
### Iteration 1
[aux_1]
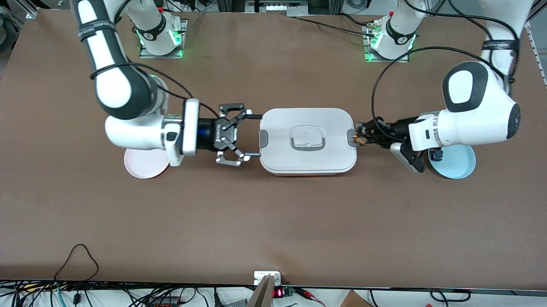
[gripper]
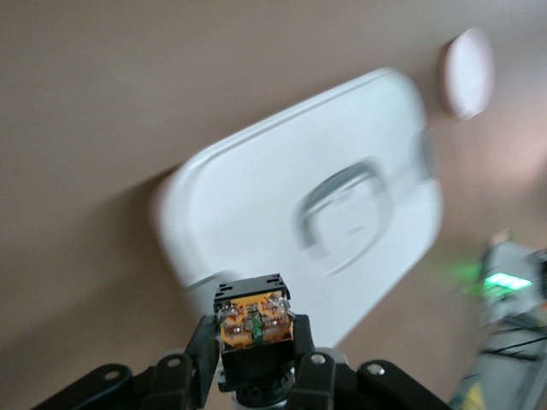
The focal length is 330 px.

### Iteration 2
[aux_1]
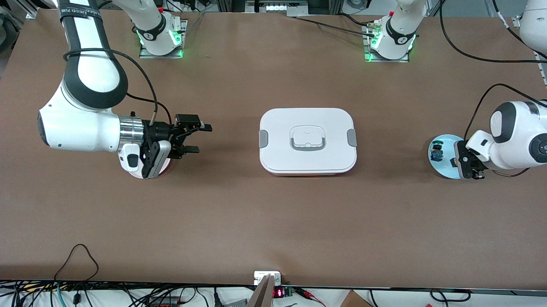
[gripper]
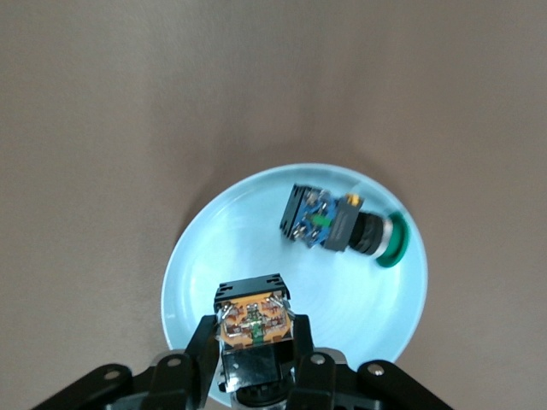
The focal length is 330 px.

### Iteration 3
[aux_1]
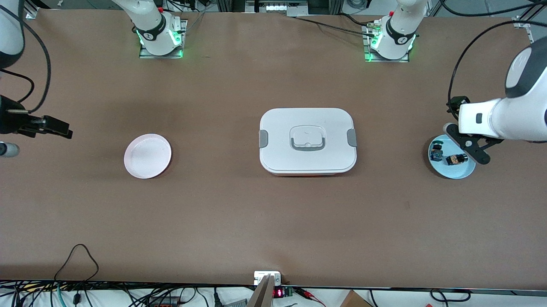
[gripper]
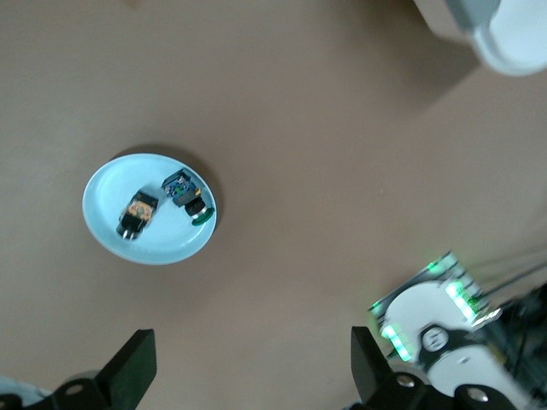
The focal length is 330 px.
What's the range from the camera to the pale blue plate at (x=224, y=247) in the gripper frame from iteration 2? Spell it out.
Twenty-two centimetres
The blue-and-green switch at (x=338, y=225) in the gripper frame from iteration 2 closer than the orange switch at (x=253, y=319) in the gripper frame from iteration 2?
Nope
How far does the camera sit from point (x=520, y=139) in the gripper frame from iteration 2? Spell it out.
Twenty-five centimetres
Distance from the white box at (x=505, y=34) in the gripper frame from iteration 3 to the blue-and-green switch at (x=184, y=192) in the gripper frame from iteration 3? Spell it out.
Thirty-nine centimetres
